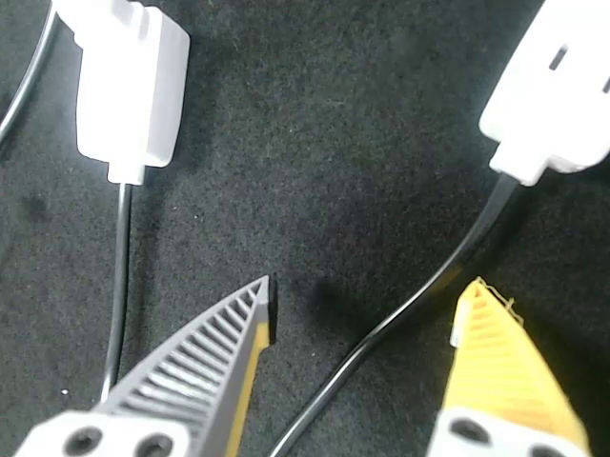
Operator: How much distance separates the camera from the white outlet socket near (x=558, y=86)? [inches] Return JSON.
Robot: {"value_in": 3.9}
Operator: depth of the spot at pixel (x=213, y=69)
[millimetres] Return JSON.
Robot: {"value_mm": 150}
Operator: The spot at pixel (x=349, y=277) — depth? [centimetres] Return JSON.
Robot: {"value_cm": 13.3}
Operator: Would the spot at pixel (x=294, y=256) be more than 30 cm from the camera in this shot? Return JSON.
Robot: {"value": false}
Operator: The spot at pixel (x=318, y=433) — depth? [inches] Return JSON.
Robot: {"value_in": 5.3}
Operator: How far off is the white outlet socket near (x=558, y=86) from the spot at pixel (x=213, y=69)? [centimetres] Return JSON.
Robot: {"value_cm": 10.4}
